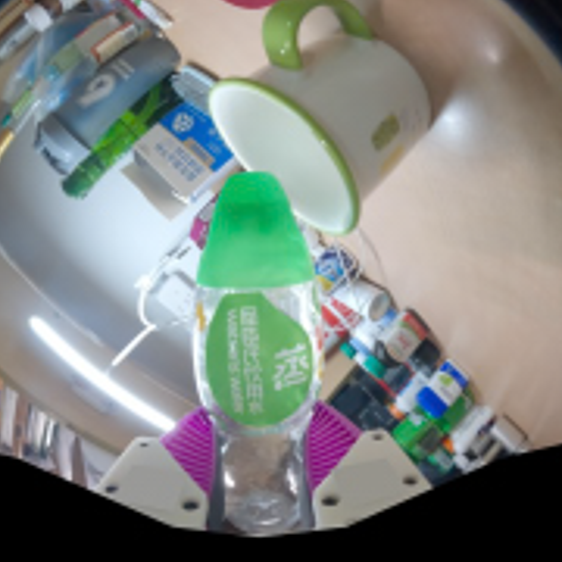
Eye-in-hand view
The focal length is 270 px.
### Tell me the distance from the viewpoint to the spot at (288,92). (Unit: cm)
It's about 7.9 centimeters away.

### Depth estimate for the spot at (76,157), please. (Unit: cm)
24.3 centimeters, roughly.

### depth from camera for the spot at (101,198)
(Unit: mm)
It's 486 millimeters away.

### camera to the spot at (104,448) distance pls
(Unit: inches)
Roughly 10.2 inches.

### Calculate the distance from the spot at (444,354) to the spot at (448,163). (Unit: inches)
I get 13.8 inches.

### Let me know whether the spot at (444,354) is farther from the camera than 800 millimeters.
no

